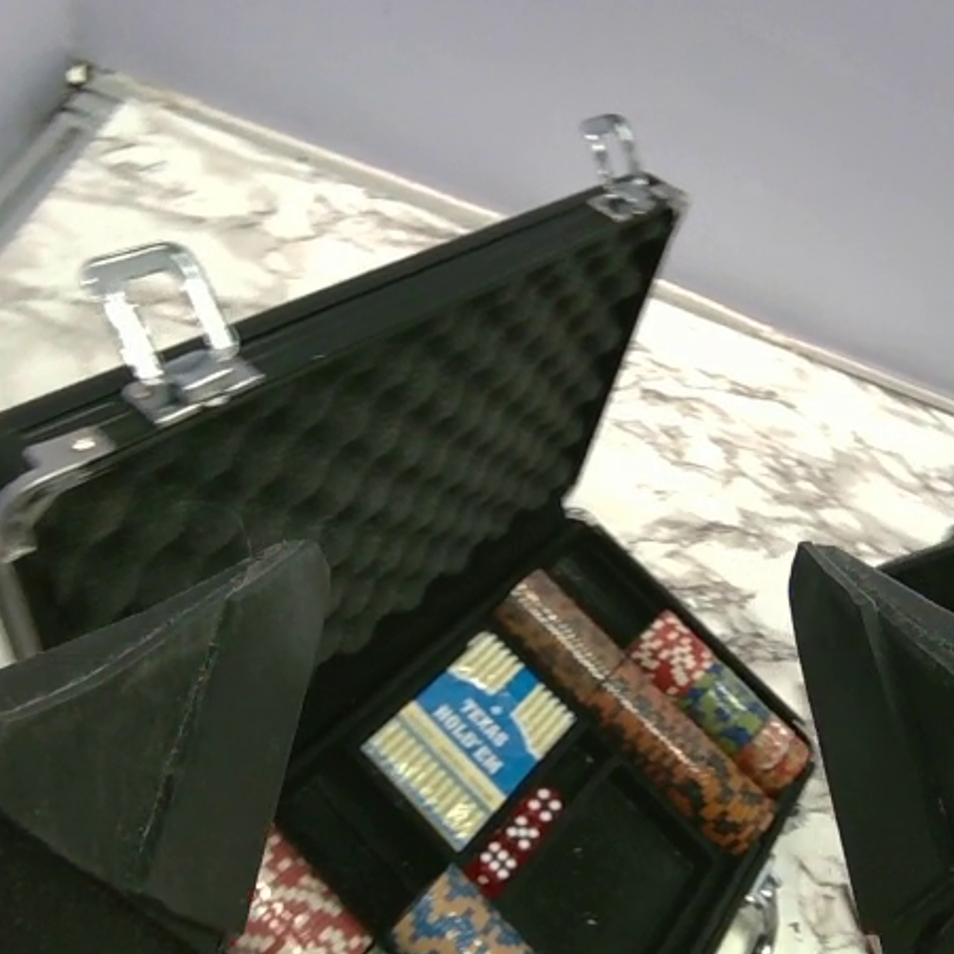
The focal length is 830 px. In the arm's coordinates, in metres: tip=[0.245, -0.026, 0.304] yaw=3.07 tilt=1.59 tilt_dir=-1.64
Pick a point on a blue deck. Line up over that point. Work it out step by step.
Blue deck: at (470, 735)
Where the gripper would land: (310, 892)
Error right in the picture ≈ 0.062 m
Error up in the picture ≈ 0.080 m
Picture right, in the arm's axes = (cos(yaw), sin(yaw)) = (cos(3.07), sin(3.07)) = (-0.997, 0.072)
Picture up, in the arm's axes = (-sin(yaw), cos(yaw)) = (-0.072, -0.997)
Move = error right · picture right + error up · picture up = 0.062 · (-0.997, 0.072) + 0.080 · (-0.072, -0.997) = (-0.068, -0.075) m
Target = tip + move = (0.245, -0.026) + (-0.068, -0.075) = (0.177, -0.101) m
Distance to move = √((-0.068)² + (-0.075)²) = 0.101 m
Already lined up (within 0.02 m)? 0.101 ≥ 0.02, so no
